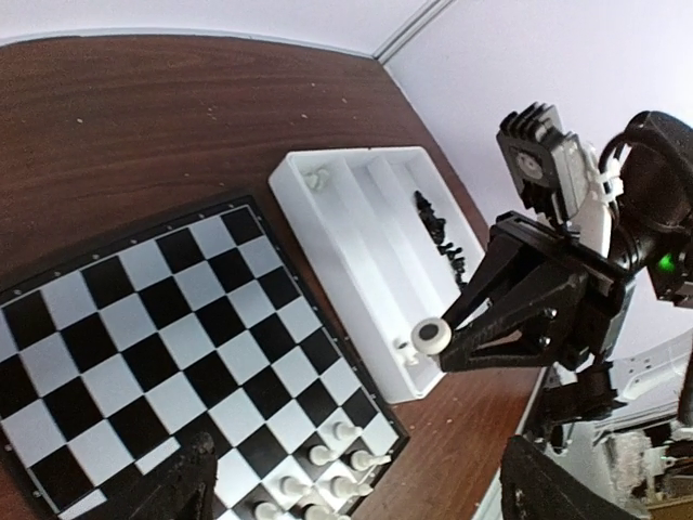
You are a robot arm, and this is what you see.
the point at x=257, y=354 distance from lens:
0.266 m
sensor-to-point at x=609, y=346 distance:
0.171 m
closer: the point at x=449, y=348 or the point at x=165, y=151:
The point at x=449, y=348
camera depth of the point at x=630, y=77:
0.464 m
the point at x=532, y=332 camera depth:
0.187 m
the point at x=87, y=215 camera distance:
0.229 m
